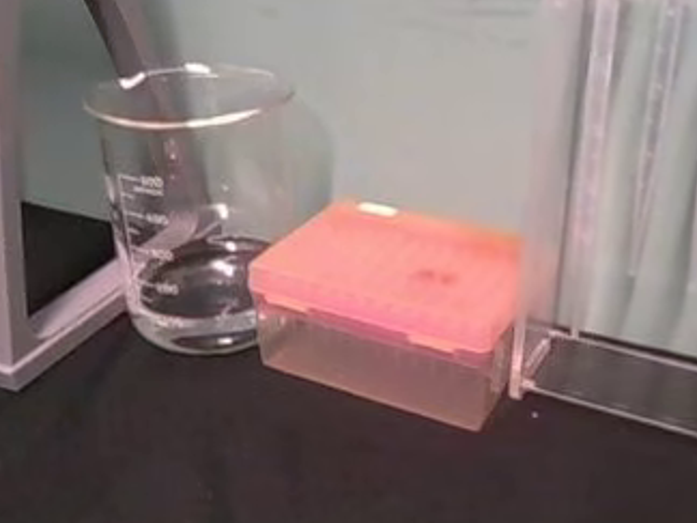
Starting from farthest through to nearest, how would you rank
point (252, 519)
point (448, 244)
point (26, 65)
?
point (26, 65)
point (448, 244)
point (252, 519)

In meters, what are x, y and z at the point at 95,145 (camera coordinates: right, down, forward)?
(-0.151, -0.069, 0.525)

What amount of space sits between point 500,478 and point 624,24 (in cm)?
19.0

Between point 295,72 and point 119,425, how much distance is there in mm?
193

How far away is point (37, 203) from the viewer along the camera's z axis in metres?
0.573

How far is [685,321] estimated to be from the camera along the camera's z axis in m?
0.388

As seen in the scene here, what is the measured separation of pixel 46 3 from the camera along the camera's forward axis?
497mm

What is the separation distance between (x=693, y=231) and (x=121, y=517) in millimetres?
265

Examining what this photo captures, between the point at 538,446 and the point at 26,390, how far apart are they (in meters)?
0.228

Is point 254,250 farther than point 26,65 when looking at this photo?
No

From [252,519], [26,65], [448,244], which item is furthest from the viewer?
[26,65]

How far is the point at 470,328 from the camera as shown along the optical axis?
1.106ft

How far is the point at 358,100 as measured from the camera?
426 mm

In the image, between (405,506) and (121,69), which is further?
(121,69)

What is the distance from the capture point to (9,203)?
37.0 cm

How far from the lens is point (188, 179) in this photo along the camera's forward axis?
1.202 feet

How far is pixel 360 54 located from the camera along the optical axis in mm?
414

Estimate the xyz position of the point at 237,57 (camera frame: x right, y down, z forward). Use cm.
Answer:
(-5.6, -10.6, 44.9)

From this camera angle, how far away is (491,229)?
1.378 feet

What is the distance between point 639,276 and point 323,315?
0.150 m

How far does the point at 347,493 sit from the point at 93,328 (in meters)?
0.171

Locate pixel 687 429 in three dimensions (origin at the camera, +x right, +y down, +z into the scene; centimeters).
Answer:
(14.4, 7.1, 34.7)

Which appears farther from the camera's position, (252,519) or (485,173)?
(485,173)
